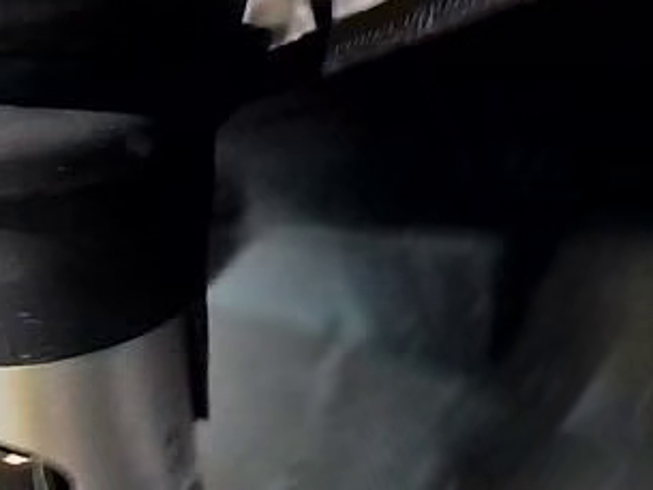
Prompt: Say the depth of pixel x=634, y=292. Measure in centimetres. Format: JSON
Response: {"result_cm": 11.9}

Prompt: how far is pixel x=73, y=1 from pixel x=97, y=480 in real life
Measure in centimetres. Format: JSON
Response: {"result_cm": 5.1}

Prompt: Give the depth of pixel x=16, y=469 relative to the camera. Measure in centimetres. Format: JSON
Response: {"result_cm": 7.1}

